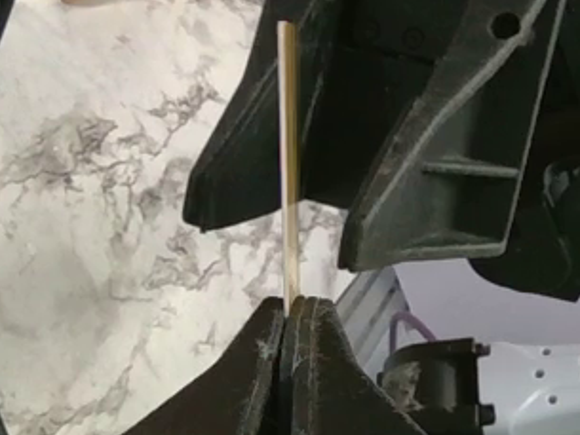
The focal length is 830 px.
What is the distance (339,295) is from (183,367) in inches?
10.22

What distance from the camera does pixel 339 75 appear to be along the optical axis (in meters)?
0.253

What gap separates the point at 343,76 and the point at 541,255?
0.143 meters

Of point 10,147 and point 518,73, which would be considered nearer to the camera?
point 518,73

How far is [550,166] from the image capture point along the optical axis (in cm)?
33.3

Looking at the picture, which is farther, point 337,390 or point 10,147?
point 10,147

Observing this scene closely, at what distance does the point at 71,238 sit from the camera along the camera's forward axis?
1.444 feet

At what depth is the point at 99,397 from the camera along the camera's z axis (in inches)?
16.79

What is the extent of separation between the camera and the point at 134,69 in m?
0.537

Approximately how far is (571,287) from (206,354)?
0.793 feet

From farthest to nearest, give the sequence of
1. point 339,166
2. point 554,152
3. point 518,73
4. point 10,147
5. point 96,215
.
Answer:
point 96,215 → point 10,147 → point 554,152 → point 339,166 → point 518,73

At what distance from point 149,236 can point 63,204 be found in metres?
0.074

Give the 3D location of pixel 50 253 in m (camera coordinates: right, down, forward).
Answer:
(-0.120, 0.018, 0.423)

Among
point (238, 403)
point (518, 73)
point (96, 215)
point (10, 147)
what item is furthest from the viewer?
point (96, 215)

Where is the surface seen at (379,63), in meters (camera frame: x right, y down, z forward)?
(0.027, -0.047, 0.249)

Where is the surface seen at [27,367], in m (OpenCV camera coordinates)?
(-0.121, 0.070, 0.388)

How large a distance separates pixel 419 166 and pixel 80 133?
314mm

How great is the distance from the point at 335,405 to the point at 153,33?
0.512 m

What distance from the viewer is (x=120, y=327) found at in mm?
456

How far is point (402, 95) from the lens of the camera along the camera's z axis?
247 mm

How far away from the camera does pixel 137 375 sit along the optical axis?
0.458 meters

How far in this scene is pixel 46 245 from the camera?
423mm

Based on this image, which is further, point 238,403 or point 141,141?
point 141,141
